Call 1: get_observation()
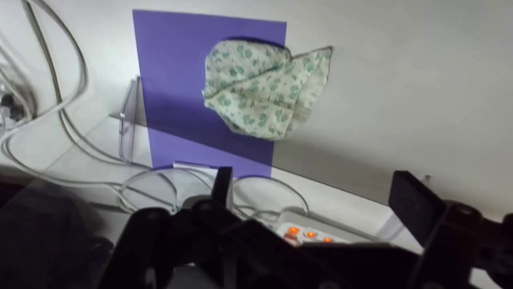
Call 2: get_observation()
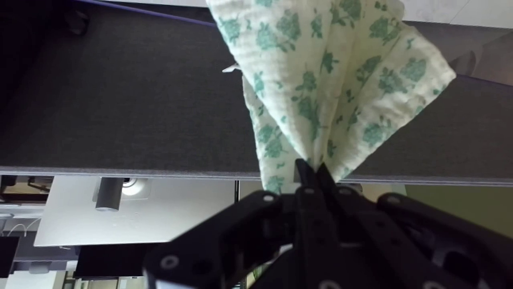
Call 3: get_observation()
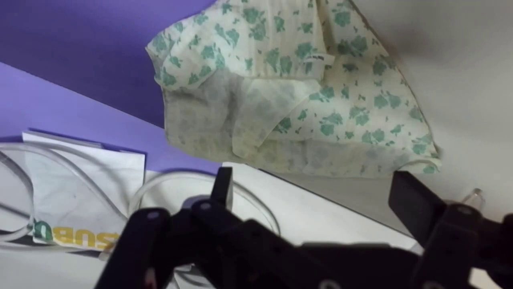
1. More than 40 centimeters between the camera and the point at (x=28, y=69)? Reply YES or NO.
NO.
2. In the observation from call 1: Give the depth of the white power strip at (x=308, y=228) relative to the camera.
64.5 centimeters.
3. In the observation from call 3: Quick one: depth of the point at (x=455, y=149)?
Close to 34.5 centimeters.
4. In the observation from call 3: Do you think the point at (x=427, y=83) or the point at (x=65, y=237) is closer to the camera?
Closer: the point at (x=427, y=83)
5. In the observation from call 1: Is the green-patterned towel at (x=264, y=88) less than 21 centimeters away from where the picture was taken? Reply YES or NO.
NO.
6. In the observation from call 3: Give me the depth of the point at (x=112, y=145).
About 32.2 centimeters.
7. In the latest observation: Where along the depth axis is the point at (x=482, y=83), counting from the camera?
It's 30.7 centimeters away.
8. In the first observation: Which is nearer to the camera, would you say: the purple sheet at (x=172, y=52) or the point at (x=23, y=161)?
Going with the purple sheet at (x=172, y=52).
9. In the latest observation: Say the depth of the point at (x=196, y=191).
35.6 centimeters or so.
